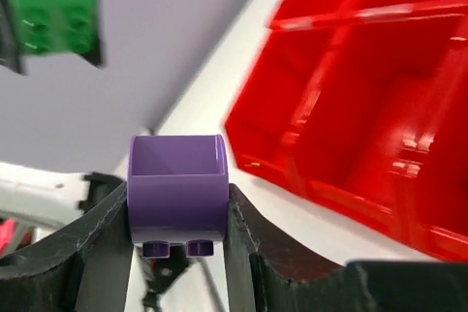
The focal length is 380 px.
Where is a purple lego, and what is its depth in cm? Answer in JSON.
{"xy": [178, 178], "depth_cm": 12.2}
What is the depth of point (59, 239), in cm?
8.8
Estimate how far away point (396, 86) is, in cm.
38.2
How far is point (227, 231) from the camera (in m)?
0.124
